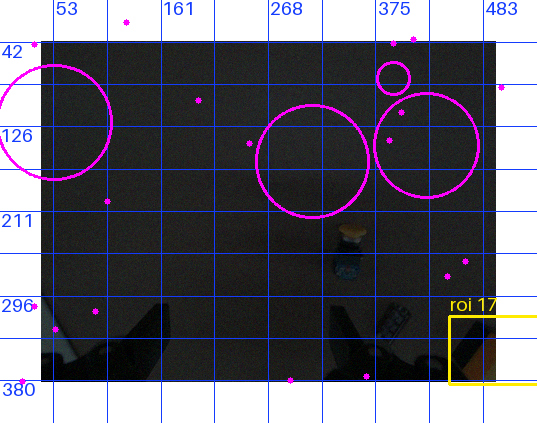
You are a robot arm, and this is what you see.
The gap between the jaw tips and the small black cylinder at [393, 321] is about three hundred forty-two millimetres.
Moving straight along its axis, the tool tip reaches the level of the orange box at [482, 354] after two hundred twelve millimetres.
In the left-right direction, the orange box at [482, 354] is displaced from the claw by three hundred twenty-one millimetres right.
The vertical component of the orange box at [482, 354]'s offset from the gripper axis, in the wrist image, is one hundred seventy-three millimetres down.
